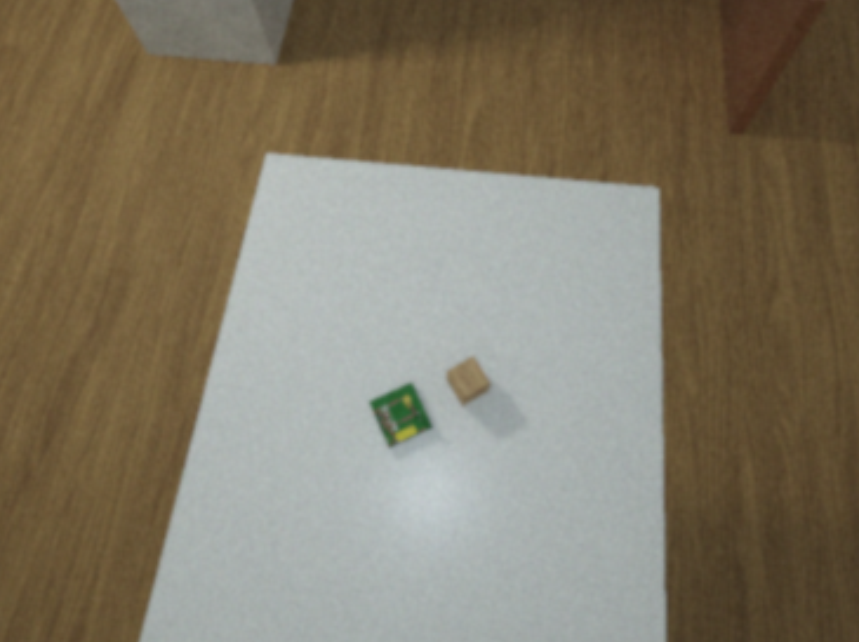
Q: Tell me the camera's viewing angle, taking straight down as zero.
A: around 20°
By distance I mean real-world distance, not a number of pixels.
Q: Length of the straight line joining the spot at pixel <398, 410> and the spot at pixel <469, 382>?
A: around 100 mm
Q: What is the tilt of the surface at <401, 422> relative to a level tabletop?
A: around 1°
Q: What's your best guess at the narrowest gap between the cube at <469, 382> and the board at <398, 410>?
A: around 42 mm
